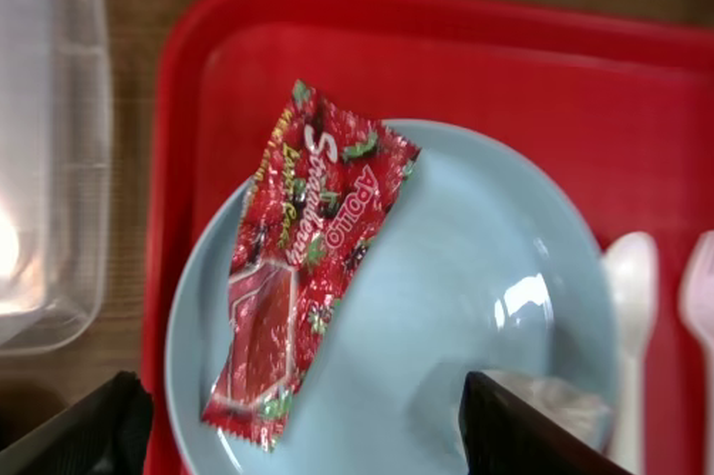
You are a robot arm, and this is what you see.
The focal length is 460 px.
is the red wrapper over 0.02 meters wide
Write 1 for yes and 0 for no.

1

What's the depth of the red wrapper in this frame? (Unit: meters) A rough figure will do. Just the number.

0.17

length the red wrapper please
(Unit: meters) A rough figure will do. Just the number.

0.13

